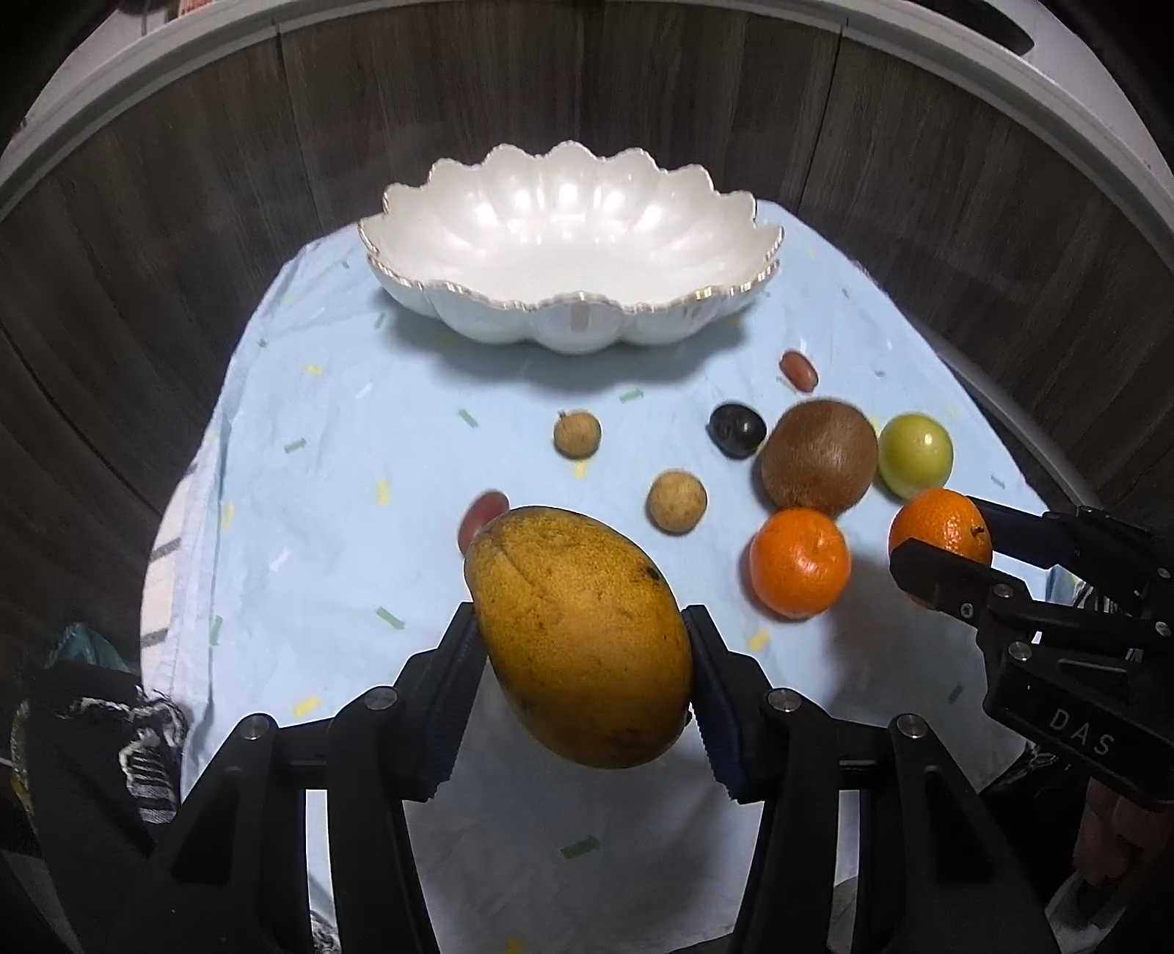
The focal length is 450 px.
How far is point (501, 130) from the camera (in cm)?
47.6
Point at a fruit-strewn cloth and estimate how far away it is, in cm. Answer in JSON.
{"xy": [356, 428], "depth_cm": 22.2}
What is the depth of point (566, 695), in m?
0.088
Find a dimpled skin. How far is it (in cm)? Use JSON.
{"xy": [585, 637], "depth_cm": 9.1}
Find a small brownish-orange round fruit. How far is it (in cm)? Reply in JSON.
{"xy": [800, 561], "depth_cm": 15.7}
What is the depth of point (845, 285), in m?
0.328
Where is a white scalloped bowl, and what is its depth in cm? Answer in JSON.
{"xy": [569, 249], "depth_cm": 32.2}
